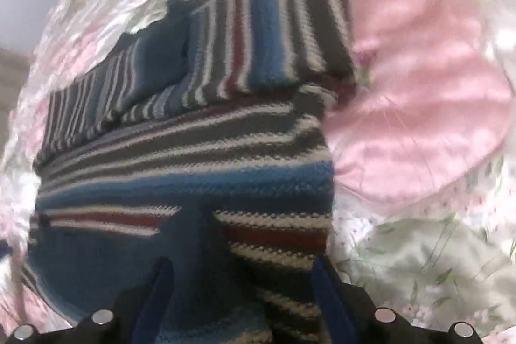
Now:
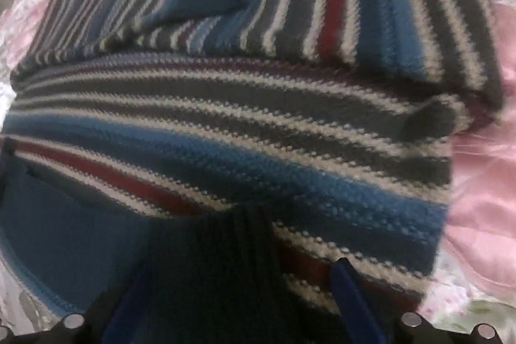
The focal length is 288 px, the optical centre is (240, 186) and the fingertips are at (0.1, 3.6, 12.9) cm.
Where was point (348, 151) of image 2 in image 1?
[254, 150]
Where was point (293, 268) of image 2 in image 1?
[237, 238]
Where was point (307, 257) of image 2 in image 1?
[243, 227]
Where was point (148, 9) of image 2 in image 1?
[125, 92]
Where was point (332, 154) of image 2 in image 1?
[246, 156]
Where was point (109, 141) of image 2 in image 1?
[118, 195]
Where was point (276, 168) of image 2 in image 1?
[217, 177]
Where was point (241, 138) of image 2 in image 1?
[196, 166]
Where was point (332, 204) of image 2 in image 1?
[252, 187]
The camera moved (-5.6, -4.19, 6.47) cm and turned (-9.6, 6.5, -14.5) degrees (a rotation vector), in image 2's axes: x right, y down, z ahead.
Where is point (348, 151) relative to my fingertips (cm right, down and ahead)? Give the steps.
Same point in image 1: (254, 150)
Lens distortion: small
Corrected for the turn = (254, 150) rotated by (9.6, -6.5, 14.5) degrees = (237, 101)
Parallax in x = 237 - 348 = -111 px
Pixels from centre = 237 - 240 = -3 px
Depth = (focal length * move right - pixels from centre * move ahead) / parallax = (288 * (-5.6) - (-3) * 6.47) / (-111) = (-1612.8 - (-19.41)) / (-111) = -1593.39 / (-111) = 14.4 cm
Right of the camera ≈ 5.7 cm
Down from the camera ≈ -1.8 cm
Offset = (right, down, depth) - fingertips = (5.7, -1.8, 14.4) - (0.1, 3.6, 12.9) = (5.6, -5.4, 1.5) cm
Between the fingers? no
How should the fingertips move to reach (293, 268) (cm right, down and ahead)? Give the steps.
Same point in image 1: (237, 238)
Lens distortion: small
Corrected for the turn = (237, 238) rotated by (9.6, -6.5, 14.5) degrees = (198, 183)
Parallax in x = 198 - 293 = -95 px
Pixels from centre = 198 - 240 = -42 px
Depth = (focal length * move right - pixels from centre * move ahead) / parallax = (288 * (-5.6) - (-42) * 6.47) / (-95) = (-1612.8 - (-271.74)) / (-95) = -1341.06 / (-95) = 14.1 cm
Right of the camera ≈ 2.7 cm
Down from the camera ≈ 4.2 cm
Offset = (right, down, depth) - fingertips = (2.7, 4.2, 14.1) - (0.1, 3.6, 12.9) = (2.6, 0.6, 1.2) cm
Between the fingers? maybe
